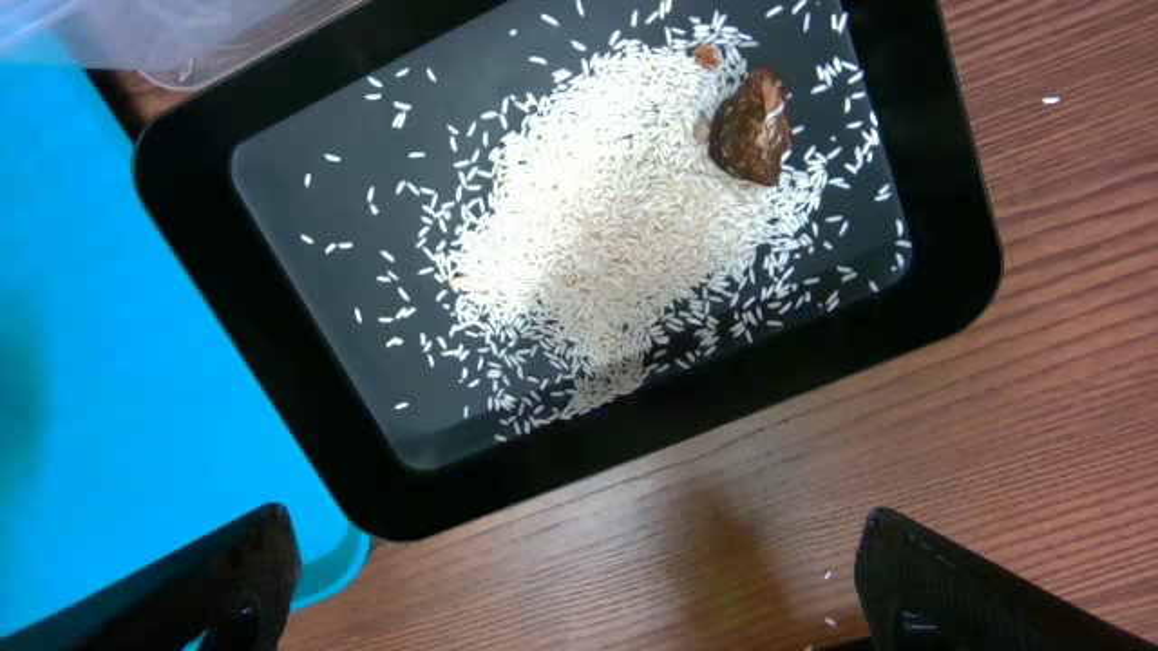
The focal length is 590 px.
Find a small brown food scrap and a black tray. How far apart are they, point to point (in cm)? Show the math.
Small brown food scrap: at (749, 141), depth ≈ 20.0 cm
Black tray: at (404, 500), depth ≈ 26.6 cm
Difference across the image ≈ 19.7 cm
Depth difference = 26.6 - 20.0 = 6.6 cm
Distance = sqrt(difference across the image^2 + depth difference^2) = sqrt(19.7^2 + 6.6^2) = 20.8 cm
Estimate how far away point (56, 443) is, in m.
0.281
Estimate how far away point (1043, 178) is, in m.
0.234
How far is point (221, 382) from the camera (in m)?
0.268
